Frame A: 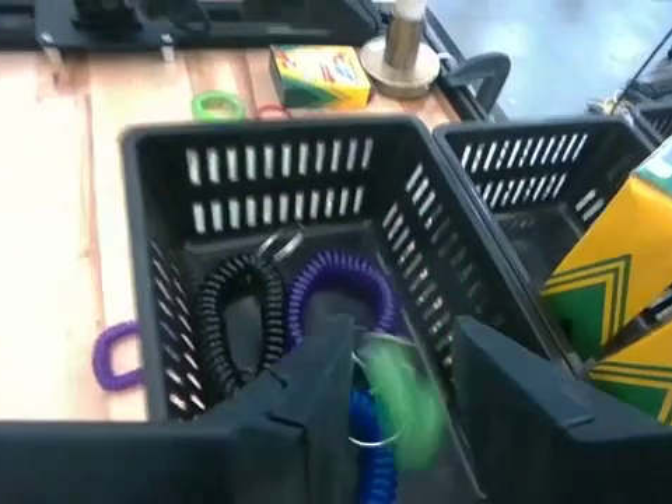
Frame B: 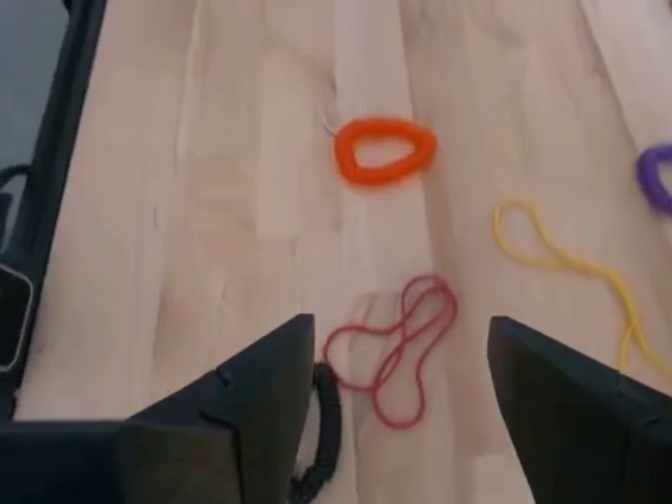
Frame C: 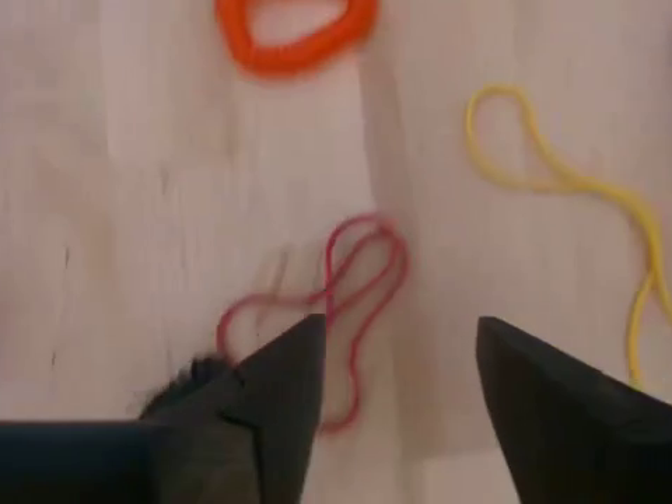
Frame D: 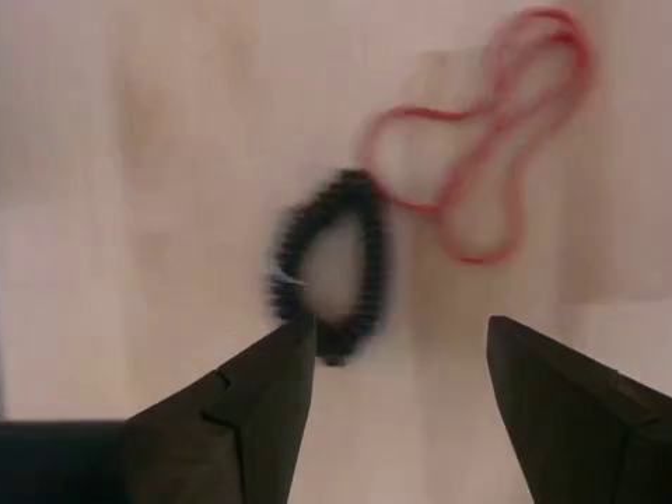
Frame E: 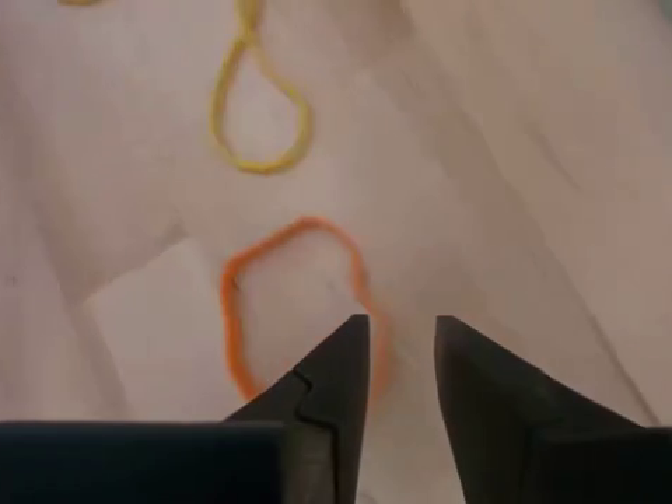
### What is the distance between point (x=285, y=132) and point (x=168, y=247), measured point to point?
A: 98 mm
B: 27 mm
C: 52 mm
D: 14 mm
C

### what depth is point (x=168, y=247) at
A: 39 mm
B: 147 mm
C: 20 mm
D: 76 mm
B

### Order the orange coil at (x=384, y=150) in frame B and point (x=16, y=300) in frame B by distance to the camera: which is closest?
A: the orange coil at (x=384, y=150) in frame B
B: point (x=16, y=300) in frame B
B

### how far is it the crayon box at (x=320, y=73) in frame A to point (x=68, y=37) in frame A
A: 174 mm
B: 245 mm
B

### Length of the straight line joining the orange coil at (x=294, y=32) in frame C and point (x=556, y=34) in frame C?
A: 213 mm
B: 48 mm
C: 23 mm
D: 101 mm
D

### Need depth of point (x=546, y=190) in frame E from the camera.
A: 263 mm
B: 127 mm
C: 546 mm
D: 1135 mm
B

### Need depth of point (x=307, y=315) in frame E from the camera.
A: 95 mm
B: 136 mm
B

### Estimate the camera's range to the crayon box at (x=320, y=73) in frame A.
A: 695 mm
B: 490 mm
B

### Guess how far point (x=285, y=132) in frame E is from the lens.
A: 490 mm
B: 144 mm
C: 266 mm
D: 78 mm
B

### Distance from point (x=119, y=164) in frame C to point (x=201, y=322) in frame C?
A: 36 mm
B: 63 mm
B

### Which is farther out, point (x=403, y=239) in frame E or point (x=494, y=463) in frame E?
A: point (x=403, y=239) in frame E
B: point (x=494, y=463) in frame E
A

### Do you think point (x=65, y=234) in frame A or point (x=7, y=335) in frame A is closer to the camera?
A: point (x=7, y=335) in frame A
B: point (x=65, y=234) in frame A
A

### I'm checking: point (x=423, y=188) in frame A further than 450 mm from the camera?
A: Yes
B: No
B

